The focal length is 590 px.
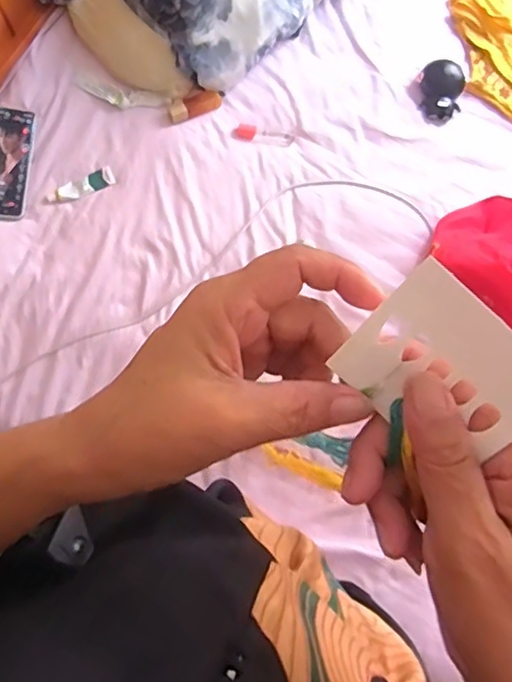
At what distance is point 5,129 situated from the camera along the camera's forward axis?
78.6cm

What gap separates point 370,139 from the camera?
0.854 m

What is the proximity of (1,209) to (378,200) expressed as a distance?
1.728ft

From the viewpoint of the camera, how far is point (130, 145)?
0.821 metres

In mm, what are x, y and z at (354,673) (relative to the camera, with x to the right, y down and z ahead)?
(44, 147, 322)

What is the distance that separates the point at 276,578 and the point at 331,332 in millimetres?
170

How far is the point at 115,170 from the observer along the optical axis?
2.677 ft

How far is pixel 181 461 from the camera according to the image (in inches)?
9.43

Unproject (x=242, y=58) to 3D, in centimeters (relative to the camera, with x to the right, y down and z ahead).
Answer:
(-1.9, -41.9, 80.6)

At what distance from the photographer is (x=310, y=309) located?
258 mm

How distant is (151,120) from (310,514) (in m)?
0.575

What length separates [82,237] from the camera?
0.803 m

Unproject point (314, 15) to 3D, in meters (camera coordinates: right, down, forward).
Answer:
(0.096, -0.526, 0.869)

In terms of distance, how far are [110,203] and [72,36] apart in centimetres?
26.7

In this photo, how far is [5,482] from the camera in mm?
261

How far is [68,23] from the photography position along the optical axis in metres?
0.799
